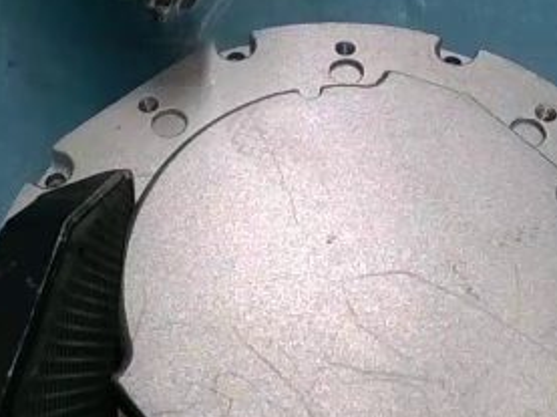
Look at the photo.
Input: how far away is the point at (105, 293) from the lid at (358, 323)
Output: 27 mm.
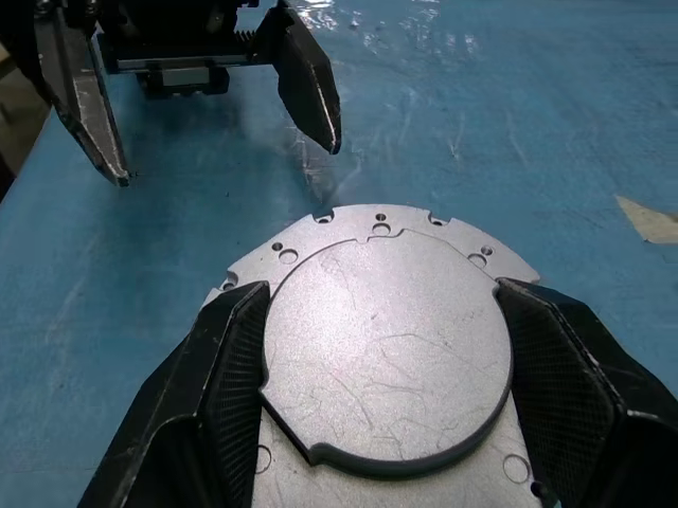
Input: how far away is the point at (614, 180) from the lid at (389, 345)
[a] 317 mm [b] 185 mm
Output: [b] 185 mm
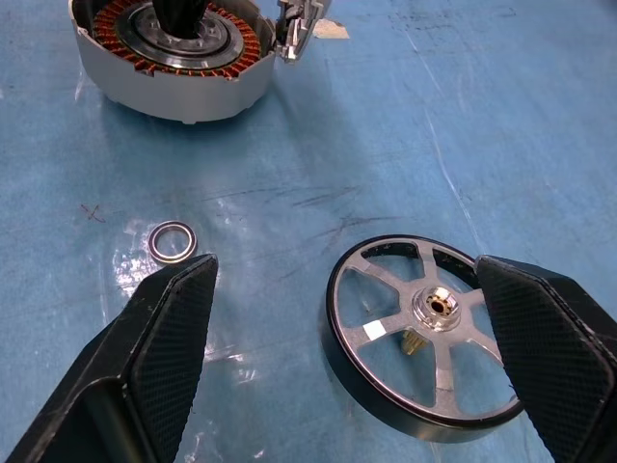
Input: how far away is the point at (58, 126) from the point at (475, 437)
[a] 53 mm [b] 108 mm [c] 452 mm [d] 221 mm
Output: [d] 221 mm
